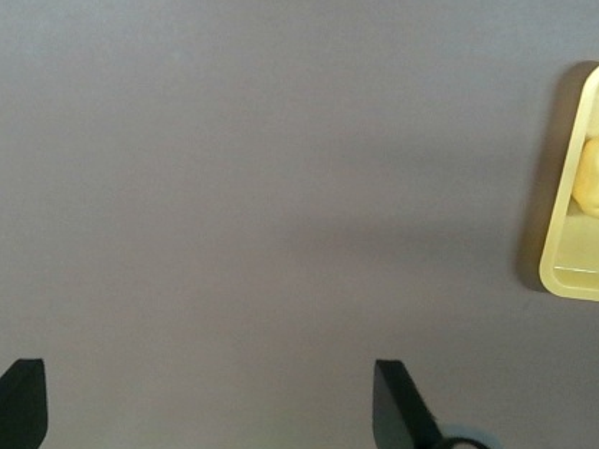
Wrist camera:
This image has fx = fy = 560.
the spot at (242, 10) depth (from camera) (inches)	22
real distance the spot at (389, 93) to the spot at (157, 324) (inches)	15
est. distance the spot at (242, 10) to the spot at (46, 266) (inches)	14
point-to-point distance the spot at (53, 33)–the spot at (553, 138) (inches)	22
